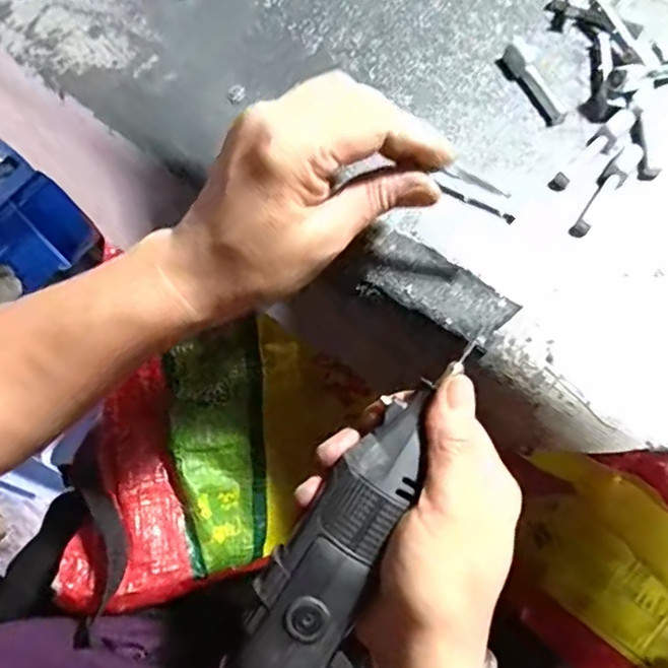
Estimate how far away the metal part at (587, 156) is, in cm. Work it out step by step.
Endpoints: (631, 110), (556, 191)
Real span ~ 6.3 cm
Span in pixels = sqrt((631 - 556)**2 + (191 - 110)**2) = 110 px
Focal length ~ 590 px
Distance = focal length * real span / span in pixels = 590 * 6.3 / 110 = 33.8 cm
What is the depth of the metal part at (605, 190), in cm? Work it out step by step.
Endpoints: (639, 145), (569, 235)
Real span ~ 6.3 cm
Span in pixels = sqrt((639 - 569)**2 + (235 - 145)**2) = 114 px
Distance = focal length * real span / span in pixels = 590 * 6.3 / 114 = 32.6 cm
